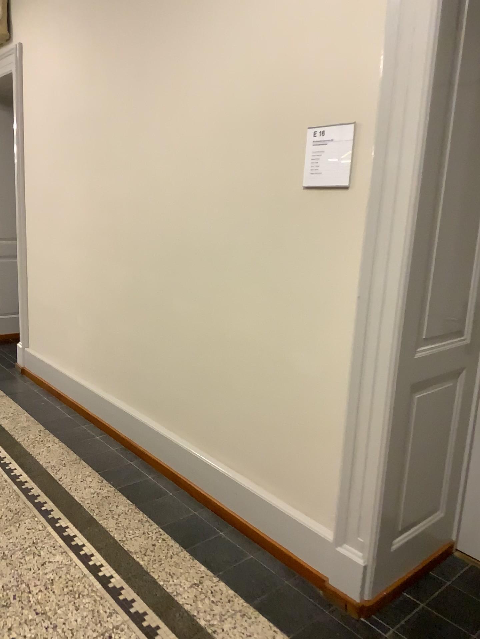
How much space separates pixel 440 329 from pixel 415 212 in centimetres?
46

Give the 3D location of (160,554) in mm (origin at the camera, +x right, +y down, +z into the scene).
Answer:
(-323, 990, 2170)

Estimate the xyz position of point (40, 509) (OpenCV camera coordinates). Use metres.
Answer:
(-0.91, 0.91, 2.44)

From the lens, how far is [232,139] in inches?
89.4

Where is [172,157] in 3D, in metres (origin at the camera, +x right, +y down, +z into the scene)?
(-0.33, -0.77, 2.61)

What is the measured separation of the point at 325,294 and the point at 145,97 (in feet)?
5.02

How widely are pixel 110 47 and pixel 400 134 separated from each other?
2.03m

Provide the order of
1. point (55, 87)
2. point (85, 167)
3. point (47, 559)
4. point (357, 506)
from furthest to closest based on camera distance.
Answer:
point (55, 87)
point (85, 167)
point (47, 559)
point (357, 506)

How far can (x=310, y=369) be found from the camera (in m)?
2.06

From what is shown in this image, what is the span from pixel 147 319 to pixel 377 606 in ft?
5.76

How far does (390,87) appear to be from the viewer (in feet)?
5.41

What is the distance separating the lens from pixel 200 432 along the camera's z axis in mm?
2674

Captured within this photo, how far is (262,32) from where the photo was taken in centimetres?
208

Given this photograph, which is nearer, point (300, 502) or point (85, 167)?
point (300, 502)

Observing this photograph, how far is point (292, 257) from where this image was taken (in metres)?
2.07

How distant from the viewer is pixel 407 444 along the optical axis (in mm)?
1912

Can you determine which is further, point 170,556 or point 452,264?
point 170,556

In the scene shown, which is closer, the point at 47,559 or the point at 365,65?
the point at 365,65

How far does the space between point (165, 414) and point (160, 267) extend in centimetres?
81

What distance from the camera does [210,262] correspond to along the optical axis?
2469mm

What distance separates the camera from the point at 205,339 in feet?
8.38

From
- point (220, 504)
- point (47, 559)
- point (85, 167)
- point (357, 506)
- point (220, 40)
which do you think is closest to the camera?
point (357, 506)

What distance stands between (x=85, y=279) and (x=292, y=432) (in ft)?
6.28
